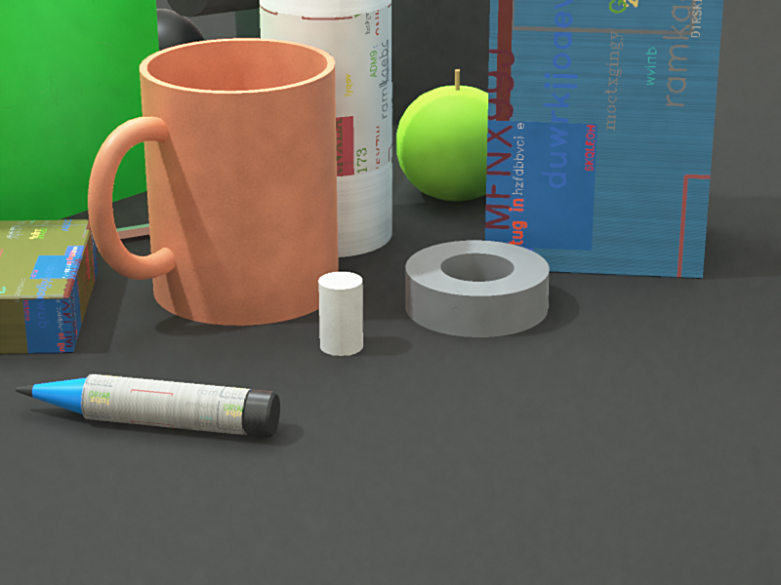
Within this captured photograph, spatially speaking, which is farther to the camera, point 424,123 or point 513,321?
point 424,123

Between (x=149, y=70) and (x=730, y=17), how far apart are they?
58.5 cm

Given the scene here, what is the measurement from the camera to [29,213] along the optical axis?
2.780ft

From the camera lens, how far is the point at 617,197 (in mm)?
779

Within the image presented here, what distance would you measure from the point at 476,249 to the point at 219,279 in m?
0.117

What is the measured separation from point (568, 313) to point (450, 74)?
27.7 centimetres

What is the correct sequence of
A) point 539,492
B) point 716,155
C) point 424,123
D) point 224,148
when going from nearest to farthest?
point 539,492, point 224,148, point 424,123, point 716,155

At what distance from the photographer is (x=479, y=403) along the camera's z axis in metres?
0.679

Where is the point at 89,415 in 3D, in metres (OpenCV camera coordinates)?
(-0.114, 0.047, 0.661)

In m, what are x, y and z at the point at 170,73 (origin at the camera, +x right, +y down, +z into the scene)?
(-0.097, -0.096, 0.766)

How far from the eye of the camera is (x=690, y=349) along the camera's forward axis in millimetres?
723

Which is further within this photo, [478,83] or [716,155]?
[478,83]

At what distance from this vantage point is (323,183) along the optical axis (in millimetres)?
743

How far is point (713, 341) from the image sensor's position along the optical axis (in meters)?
0.730

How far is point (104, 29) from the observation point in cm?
85.0

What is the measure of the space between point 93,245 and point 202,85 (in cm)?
8.7

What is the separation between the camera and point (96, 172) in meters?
0.708
